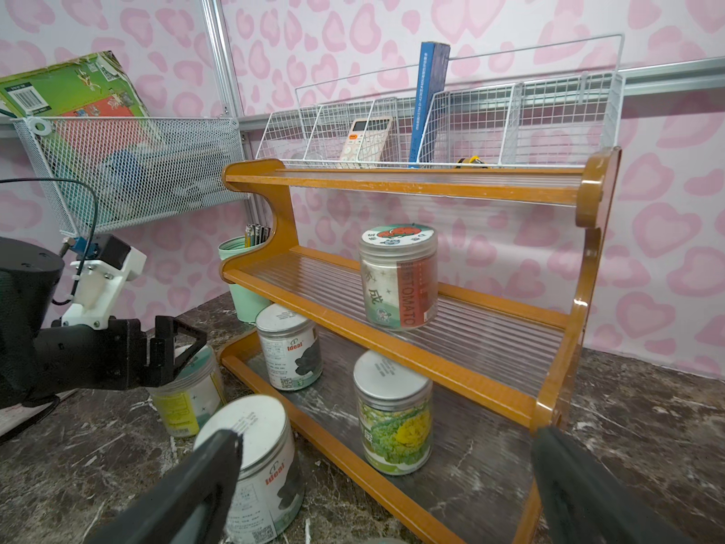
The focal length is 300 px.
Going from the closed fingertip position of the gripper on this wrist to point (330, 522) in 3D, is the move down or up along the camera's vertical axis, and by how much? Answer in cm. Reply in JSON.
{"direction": "down", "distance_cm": 18.6}

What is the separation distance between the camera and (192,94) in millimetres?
757

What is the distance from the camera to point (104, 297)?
31.8cm

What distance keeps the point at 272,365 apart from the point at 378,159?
351 millimetres

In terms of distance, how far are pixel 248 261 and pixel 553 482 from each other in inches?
20.61

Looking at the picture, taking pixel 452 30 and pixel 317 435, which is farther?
pixel 452 30

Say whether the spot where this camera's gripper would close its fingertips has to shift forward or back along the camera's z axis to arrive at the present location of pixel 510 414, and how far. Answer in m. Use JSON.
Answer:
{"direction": "forward", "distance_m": 0.115}

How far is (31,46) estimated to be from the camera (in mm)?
561

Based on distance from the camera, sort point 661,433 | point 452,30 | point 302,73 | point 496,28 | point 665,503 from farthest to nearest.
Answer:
point 302,73 → point 452,30 → point 496,28 → point 661,433 → point 665,503

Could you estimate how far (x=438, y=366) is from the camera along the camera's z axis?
0.256 meters

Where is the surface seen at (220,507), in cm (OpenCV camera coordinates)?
(-4.0, 6.2, 8.9)

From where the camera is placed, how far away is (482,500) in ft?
1.007

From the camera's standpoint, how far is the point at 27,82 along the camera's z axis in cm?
51.6

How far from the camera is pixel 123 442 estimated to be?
43.6 cm

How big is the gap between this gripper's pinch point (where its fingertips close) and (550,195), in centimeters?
17.3

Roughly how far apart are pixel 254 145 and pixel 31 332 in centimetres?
70.0

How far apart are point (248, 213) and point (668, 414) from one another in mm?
958

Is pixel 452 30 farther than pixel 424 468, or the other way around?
pixel 452 30

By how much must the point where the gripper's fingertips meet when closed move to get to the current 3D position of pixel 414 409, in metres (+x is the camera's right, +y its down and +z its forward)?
(0.046, 0.076, 0.203)

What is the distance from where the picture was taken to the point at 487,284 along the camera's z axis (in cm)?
59.7

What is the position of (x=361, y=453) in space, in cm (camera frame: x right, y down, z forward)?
(0.0, 20.4, 36.6)

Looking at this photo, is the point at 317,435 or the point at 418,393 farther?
the point at 317,435

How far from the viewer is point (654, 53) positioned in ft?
1.245

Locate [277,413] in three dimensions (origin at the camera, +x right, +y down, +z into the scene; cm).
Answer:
(-8.4, 13.3, 31.4)

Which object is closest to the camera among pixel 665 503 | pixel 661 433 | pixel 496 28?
pixel 665 503

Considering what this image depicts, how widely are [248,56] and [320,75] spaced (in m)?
0.228

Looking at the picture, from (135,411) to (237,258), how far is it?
262mm
